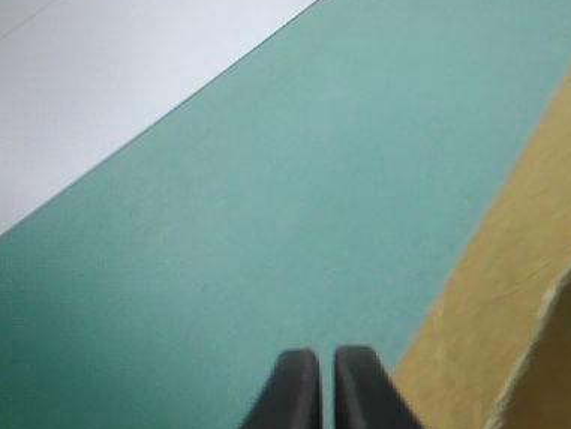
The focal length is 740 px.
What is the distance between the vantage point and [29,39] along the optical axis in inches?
79.65

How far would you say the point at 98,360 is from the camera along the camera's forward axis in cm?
52.3

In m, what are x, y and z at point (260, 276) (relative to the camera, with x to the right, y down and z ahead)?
(-0.018, 0.044, 0.527)

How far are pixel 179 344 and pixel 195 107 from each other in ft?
0.74

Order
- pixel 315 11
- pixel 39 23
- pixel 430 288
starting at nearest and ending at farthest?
pixel 430 288
pixel 315 11
pixel 39 23

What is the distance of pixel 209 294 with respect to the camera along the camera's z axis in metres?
0.53

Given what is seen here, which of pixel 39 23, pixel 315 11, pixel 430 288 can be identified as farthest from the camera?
pixel 39 23

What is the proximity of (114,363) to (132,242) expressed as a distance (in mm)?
101

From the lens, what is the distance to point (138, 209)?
60.0 centimetres

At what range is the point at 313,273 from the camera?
516 mm

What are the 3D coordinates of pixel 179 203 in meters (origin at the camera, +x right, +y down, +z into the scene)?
(-0.084, -0.009, 0.591)

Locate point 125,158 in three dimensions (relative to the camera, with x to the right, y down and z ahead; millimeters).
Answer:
(-136, -48, 635)

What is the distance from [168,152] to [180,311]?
0.16m

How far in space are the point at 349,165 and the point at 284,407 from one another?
473 mm

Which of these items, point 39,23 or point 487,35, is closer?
point 487,35

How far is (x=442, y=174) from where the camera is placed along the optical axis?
0.53 metres

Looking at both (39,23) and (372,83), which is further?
(39,23)

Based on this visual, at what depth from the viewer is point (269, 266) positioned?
0.53 metres

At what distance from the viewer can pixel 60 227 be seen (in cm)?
60.9

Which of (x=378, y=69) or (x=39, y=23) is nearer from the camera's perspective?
(x=378, y=69)

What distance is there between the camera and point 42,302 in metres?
0.57

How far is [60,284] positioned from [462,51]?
0.36m

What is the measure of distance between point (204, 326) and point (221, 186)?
123mm
